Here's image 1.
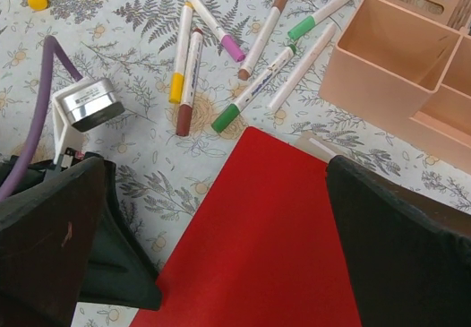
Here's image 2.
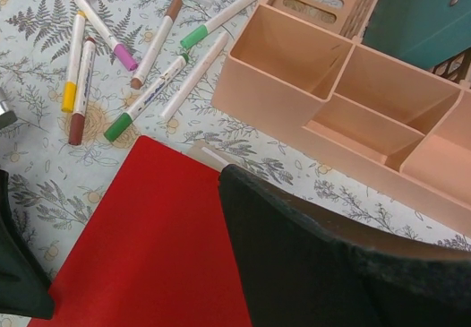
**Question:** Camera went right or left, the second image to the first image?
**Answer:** left

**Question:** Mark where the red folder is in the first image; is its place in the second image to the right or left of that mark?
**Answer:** left

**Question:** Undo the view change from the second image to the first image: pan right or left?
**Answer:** right

